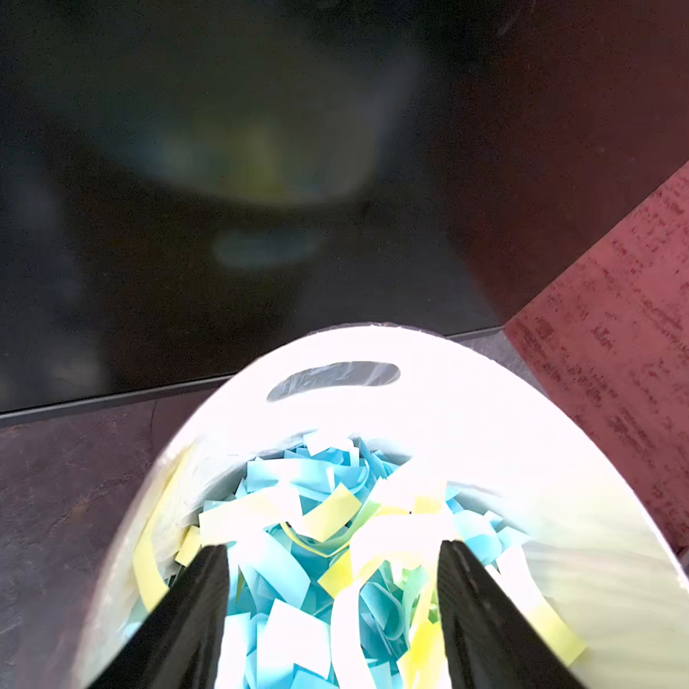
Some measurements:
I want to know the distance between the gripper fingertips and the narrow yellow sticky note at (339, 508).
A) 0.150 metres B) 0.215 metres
A
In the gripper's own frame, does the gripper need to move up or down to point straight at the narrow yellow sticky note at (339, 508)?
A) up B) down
B
